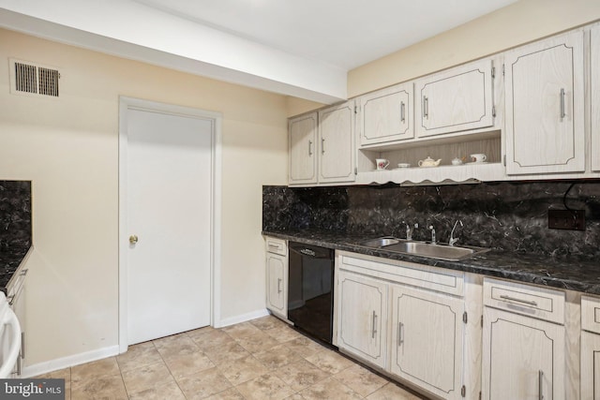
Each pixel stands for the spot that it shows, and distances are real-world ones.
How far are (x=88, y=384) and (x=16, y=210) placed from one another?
4.25ft

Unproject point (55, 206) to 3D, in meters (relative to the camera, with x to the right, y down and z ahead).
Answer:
(-1.78, 0.05, 2.30)

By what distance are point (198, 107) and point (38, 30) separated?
1339 mm

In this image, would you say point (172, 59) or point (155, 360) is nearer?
point (172, 59)

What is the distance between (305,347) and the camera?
2.71m

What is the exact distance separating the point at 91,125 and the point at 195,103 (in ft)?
2.90

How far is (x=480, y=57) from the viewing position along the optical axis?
1.99 meters

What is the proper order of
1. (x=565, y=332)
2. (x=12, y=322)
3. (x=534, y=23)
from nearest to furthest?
(x=12, y=322) → (x=565, y=332) → (x=534, y=23)

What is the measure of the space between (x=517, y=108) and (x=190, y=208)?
2.66 meters

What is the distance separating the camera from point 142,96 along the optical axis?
2660mm

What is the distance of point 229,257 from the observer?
318cm

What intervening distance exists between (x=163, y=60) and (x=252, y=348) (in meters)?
2.32

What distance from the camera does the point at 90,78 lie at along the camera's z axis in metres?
2.42

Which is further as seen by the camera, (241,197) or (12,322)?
(241,197)

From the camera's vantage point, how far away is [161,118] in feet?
9.26

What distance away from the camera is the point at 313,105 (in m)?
3.20

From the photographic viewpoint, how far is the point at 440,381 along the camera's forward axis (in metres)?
1.87

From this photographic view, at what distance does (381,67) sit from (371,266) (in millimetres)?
1595

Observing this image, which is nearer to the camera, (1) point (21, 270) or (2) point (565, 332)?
(2) point (565, 332)

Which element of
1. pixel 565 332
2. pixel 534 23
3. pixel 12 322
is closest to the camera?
pixel 12 322

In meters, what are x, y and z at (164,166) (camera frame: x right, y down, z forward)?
(-1.22, -0.30, 2.84)

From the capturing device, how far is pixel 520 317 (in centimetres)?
156

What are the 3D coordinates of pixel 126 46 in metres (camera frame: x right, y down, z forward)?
(-1.04, -0.92, 1.88)
